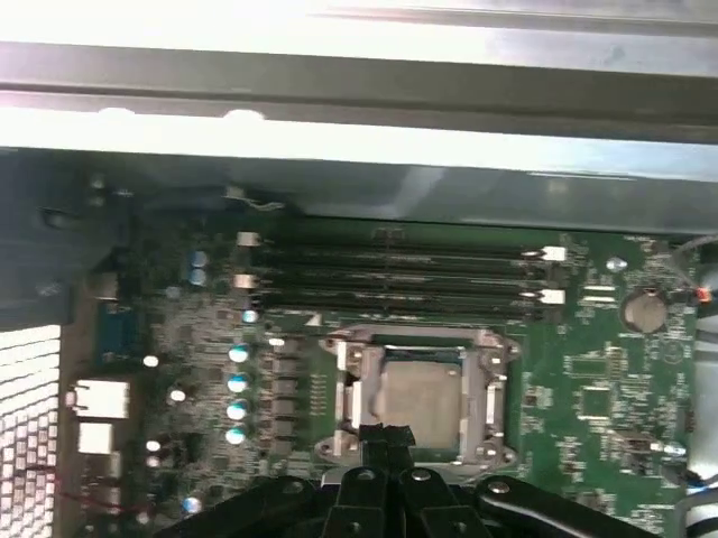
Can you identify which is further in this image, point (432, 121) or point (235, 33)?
point (235, 33)

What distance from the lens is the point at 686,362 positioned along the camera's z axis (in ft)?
0.758

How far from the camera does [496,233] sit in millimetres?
229

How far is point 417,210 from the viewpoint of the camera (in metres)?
0.208

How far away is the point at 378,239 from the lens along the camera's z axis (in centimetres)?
23.0

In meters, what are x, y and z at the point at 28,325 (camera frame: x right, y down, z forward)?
(-0.132, 0.020, 0.175)

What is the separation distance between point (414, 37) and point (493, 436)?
22.4cm

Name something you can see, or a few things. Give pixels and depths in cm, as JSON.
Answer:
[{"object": "cpu", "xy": [421, 392], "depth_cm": 22.4}]

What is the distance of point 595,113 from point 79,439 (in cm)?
23.5

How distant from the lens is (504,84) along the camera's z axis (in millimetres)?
80

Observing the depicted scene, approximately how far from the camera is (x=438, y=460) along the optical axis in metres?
0.227

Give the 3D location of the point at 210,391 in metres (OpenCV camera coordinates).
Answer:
(-0.077, 0.061, 0.230)

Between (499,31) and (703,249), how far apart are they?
0.168 m

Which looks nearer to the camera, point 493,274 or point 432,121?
point 432,121

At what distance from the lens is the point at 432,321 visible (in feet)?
0.755

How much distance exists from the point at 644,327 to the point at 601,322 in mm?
20

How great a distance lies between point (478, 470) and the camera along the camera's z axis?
22.5 cm
